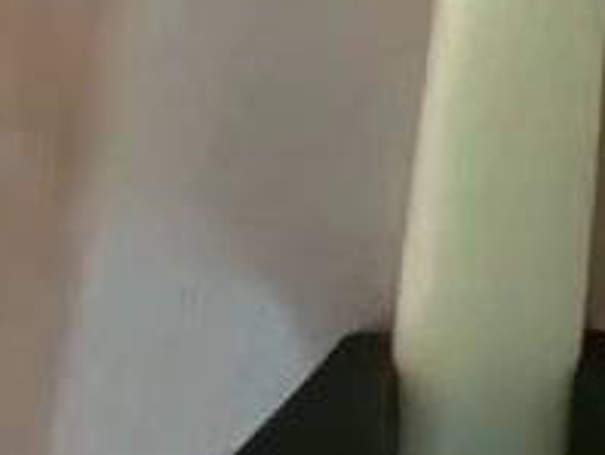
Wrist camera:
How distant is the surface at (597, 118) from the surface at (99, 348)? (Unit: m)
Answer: I get 0.05 meters.
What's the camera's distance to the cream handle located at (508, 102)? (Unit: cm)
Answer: Estimated at 8 centimeters.
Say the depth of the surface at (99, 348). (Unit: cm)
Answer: 10 centimeters.
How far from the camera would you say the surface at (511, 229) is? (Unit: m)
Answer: Roughly 0.08 meters.
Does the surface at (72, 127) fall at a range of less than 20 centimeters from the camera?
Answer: yes
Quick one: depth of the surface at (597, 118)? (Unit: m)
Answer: 0.08 meters or so.
